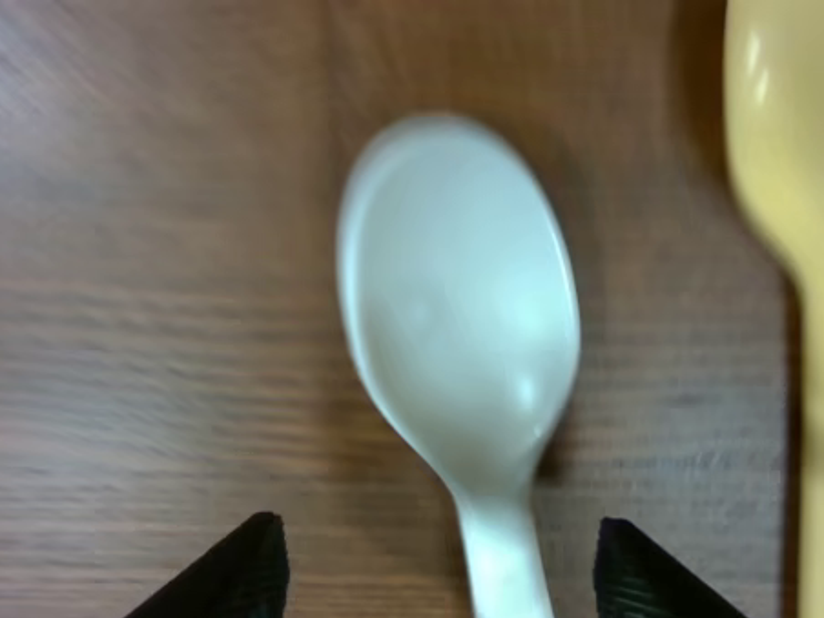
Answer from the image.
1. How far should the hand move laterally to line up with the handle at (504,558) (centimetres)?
Right: 1.1 centimetres.
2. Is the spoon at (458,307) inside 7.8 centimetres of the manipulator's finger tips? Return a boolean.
True
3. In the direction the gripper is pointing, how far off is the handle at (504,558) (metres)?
Approx. 0.005 metres.
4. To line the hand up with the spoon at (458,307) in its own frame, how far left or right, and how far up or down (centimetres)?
Right: 0.3 centimetres; up: 3.9 centimetres.
